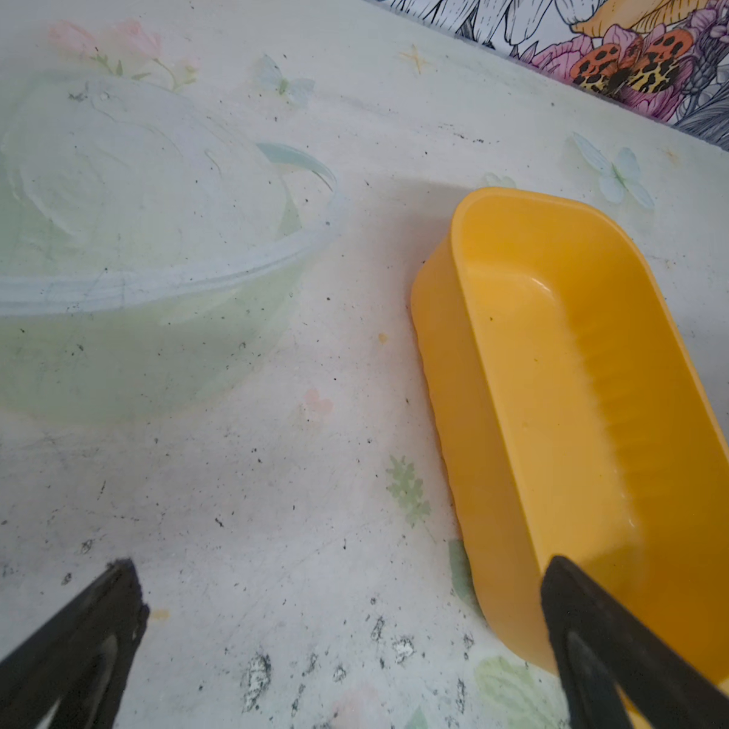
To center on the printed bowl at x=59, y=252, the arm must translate left.
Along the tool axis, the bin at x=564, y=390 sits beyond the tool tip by 19.1cm.
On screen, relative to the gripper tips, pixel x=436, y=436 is higher.
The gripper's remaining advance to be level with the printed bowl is 14.0cm.
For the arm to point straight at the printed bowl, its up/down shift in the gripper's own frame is 3.9cm up.
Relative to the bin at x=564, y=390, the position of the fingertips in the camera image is lower.
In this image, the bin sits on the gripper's right.
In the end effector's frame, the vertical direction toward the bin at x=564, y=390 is down.
